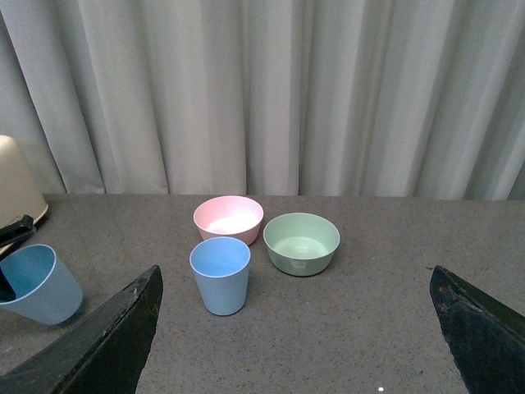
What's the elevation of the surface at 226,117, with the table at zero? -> 0.172 meters
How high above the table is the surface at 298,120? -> 0.165 meters
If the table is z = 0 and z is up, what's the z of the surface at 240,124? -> 0.156 meters
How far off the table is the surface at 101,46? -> 0.301 meters
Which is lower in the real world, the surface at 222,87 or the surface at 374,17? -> the surface at 222,87
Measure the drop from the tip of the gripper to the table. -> 0.278 meters
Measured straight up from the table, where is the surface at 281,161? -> 0.080 meters
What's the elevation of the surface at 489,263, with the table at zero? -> 0.000 meters
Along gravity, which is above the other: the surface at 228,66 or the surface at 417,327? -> the surface at 228,66
